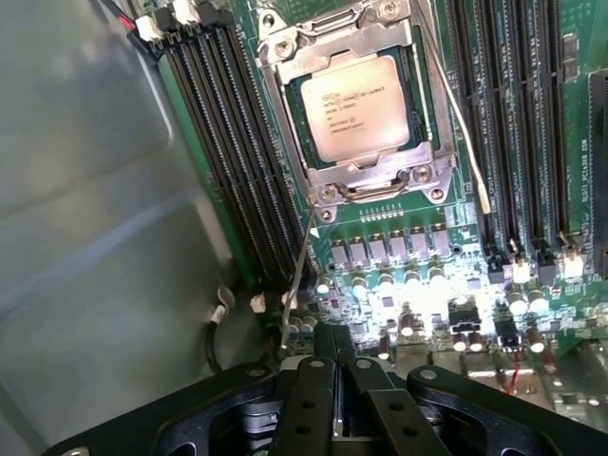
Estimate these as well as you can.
(1) What's the range from the camera to the case wall at (96, 190) (inches)?
Solution: 5.7 inches.
(2) In this picture, how far from the camera is the point at (412, 239) (inches)?
Solution: 7.3 inches.
(3) Quick check: how far is the case wall at (96, 190) from the motherboard at (427, 286) (inches)?
Solution: 6.5 inches.
(4) What's the range from the camera to the motherboard at (427, 286) (inches)?
Solution: 8.0 inches.
